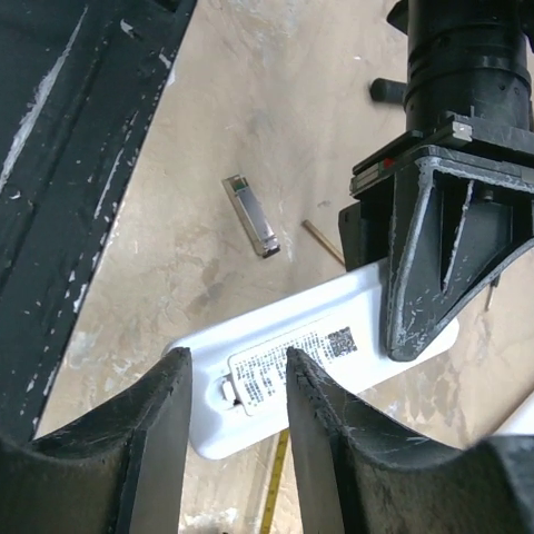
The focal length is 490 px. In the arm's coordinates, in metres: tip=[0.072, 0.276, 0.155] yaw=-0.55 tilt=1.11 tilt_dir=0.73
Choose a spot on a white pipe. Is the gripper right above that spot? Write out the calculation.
White pipe: at (533, 414)
Spot straight below the gripper: (112, 368)
Offset right in the image ≈ 0.369 m
Offset up in the image ≈ -0.035 m
Image right, in the arm's axes = (cos(yaw), sin(yaw)) = (cos(-0.55), sin(-0.55)) = (0.853, -0.523)
Image up, in the arm's axes = (-sin(yaw), cos(yaw)) = (0.523, 0.853)
Move = offset right × image right + offset up × image up = 0.369 × (0.853, -0.523) + (-0.035) × (0.523, 0.853) = (0.296, -0.223) m
Goal = tip + move = (0.072, 0.276) + (0.296, -0.223) = (0.368, 0.053) m
Distance to move = √(0.296² + (-0.223)²) = 0.371 m
Lined up (within 0.02 m)? 0.371 ≥ 0.02, so no
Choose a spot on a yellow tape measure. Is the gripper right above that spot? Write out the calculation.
Yellow tape measure: at (267, 505)
Spot straight below the gripper: (112, 368)
Offset right in the image ≈ 0.102 m
Offset up in the image ≈ -0.082 m
Image right, in the arm's axes = (cos(yaw), sin(yaw)) = (cos(-0.55), sin(-0.55)) = (0.853, -0.523)
Image up, in the arm's axes = (-sin(yaw), cos(yaw)) = (0.523, 0.853)
Move = offset right × image right + offset up × image up = 0.102 × (0.853, -0.523) + (-0.082) × (0.523, 0.853) = (0.044, -0.123) m
Goal = tip + move = (0.072, 0.276) + (0.044, -0.123) = (0.116, 0.153) m
Distance to move = √(0.044² + (-0.123)²) = 0.131 m
Lined up (within 0.02 m)? 0.131 ≥ 0.02, so no
